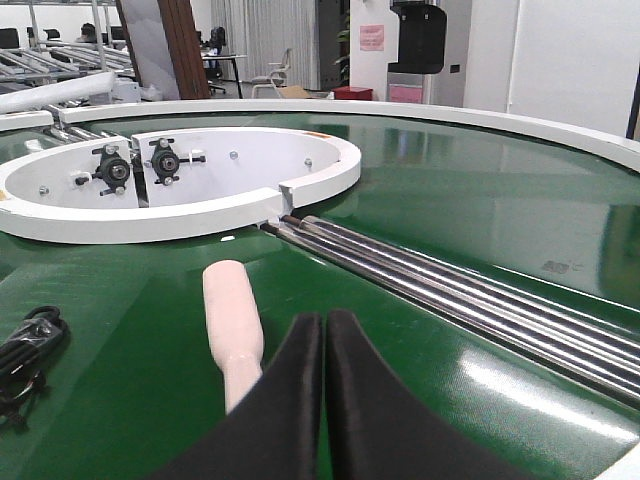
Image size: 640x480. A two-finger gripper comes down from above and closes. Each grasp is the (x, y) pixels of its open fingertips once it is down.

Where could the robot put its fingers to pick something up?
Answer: [[194, 355], [275, 341]]

